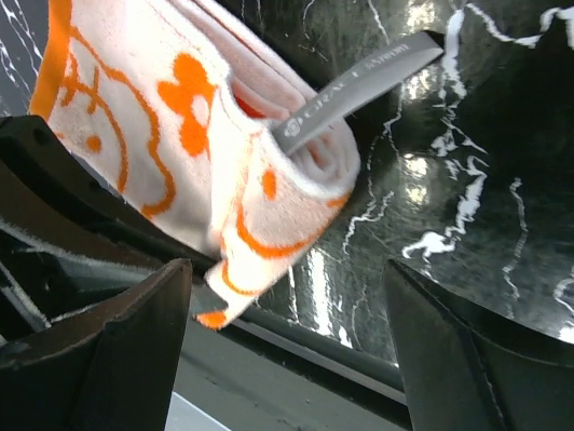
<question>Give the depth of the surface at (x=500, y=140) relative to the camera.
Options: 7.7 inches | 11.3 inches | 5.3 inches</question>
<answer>5.3 inches</answer>
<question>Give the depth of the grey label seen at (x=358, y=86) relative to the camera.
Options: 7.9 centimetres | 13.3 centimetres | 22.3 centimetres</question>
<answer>13.3 centimetres</answer>
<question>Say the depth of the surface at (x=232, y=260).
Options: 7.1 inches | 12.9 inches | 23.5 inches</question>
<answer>7.1 inches</answer>
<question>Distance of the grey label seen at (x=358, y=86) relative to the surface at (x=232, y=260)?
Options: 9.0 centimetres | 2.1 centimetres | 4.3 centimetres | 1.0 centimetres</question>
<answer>9.0 centimetres</answer>
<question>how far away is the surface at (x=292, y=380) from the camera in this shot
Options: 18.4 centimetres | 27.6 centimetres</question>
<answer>27.6 centimetres</answer>
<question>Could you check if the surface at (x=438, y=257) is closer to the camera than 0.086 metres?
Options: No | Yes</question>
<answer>No</answer>
